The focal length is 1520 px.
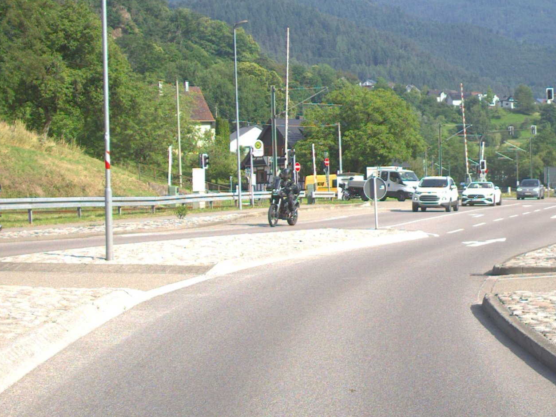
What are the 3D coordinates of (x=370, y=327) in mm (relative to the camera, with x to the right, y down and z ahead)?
(1006, 1298, 16601)

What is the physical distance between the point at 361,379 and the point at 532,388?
51.9 inches

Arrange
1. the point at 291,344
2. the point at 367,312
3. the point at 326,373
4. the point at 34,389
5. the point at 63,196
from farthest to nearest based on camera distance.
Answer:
the point at 63,196 > the point at 367,312 > the point at 291,344 > the point at 326,373 > the point at 34,389

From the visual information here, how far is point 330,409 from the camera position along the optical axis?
32.8 ft

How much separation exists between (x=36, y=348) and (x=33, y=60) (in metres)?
67.3

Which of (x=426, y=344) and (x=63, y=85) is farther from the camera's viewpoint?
(x=63, y=85)

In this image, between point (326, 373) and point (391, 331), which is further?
point (391, 331)

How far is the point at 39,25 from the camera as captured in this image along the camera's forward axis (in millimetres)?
75897

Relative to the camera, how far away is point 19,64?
75714 millimetres

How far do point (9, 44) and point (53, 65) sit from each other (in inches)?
140

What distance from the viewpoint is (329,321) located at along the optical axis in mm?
17499

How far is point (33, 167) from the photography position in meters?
75.5

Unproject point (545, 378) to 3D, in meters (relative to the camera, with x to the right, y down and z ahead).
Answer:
(2.08, 1.31, 11.82)

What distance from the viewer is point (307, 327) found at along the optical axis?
16.5m

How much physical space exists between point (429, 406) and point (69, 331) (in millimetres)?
5003

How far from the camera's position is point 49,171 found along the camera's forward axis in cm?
7693

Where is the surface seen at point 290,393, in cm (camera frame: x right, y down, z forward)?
(9, 131, 1082)

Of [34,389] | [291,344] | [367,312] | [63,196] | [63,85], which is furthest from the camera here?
[63,85]

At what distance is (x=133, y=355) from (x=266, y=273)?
12606mm

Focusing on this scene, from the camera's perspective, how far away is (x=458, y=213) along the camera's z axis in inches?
2734

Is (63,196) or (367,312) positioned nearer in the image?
(367,312)

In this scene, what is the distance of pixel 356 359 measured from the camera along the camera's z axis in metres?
13.3

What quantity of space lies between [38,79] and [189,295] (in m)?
55.8
